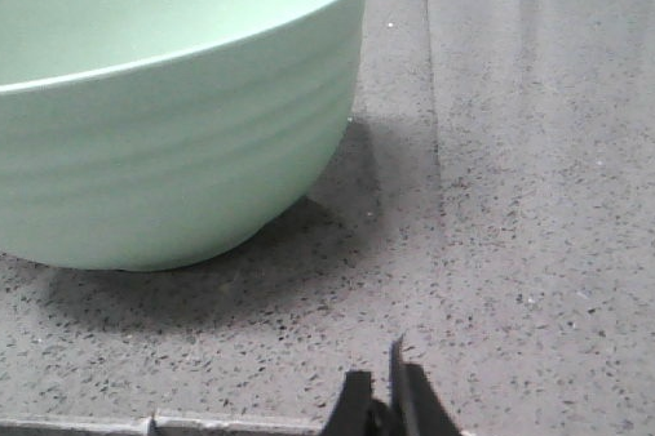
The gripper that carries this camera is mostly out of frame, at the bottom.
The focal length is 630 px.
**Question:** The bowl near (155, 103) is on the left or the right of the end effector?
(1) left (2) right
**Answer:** (1) left

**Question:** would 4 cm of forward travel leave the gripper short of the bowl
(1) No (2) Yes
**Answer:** (2) Yes

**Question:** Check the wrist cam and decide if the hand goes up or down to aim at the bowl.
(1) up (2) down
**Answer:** (1) up

